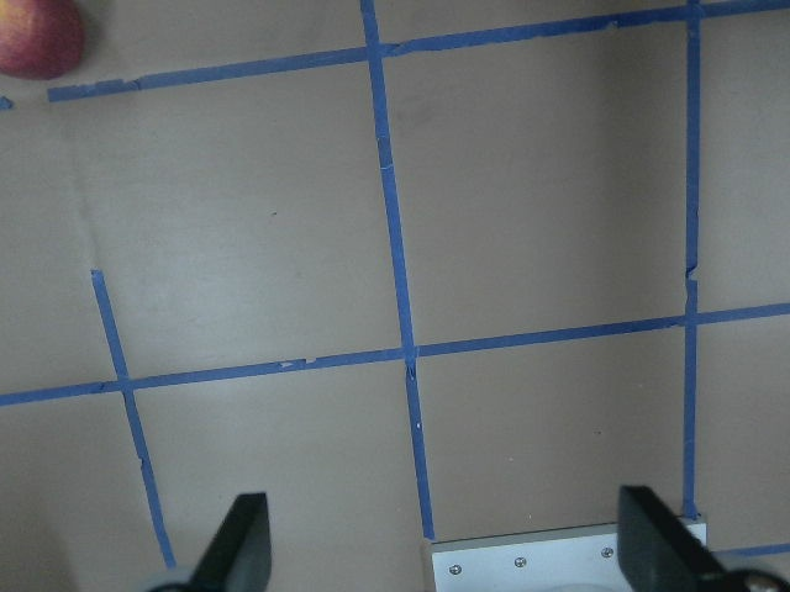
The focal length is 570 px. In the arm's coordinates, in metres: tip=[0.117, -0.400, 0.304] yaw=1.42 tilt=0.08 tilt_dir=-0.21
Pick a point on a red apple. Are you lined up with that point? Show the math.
Red apple: pixel (42, 33)
Going straight down, the gripper lands at: (414, 292)
Error right in the image ≈ -0.244 m
Error up in the image ≈ 0.190 m
Image right, in the arm's axes = (cos(yaw), sin(yaw)) = (cos(1.42), sin(1.42)) = (0.150, 0.989)
Image up, in the arm's axes = (-sin(yaw), cos(yaw)) = (-0.989, 0.150)
Move = error right × image right + error up × image up = -0.244 × (0.150, 0.989) + 0.190 × (-0.989, 0.150) = (-0.225, -0.213) m
New position = tip + move = (0.117, -0.400) + (-0.225, -0.213) = (-0.108, -0.613) m
Distance to move = √((-0.225)² + (-0.213)²) = 0.310 m
Lined up (within 0.02 m)? 0.310 ≥ 0.02, so no
